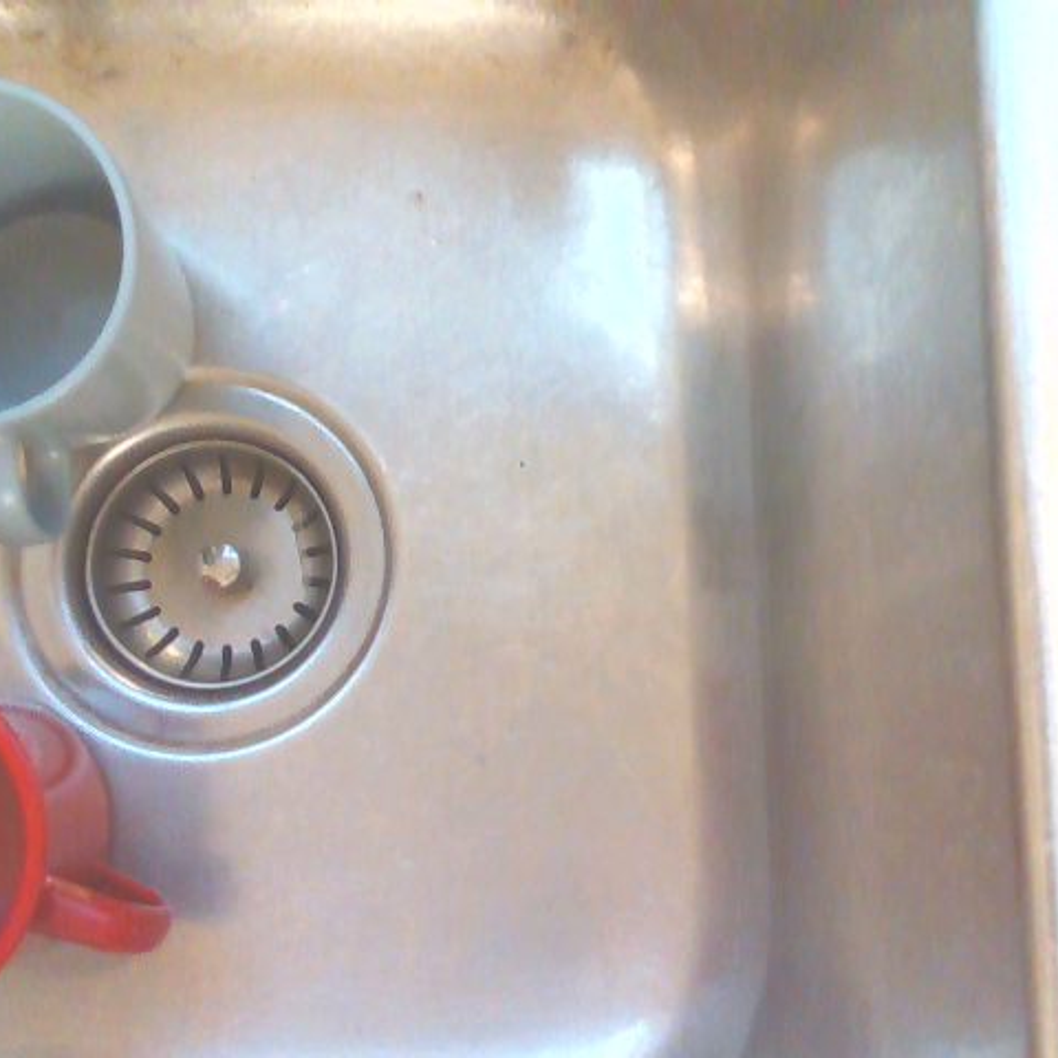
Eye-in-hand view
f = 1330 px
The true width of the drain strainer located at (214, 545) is 7.6 centimetres.
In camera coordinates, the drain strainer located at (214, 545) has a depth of 40.7 centimetres.
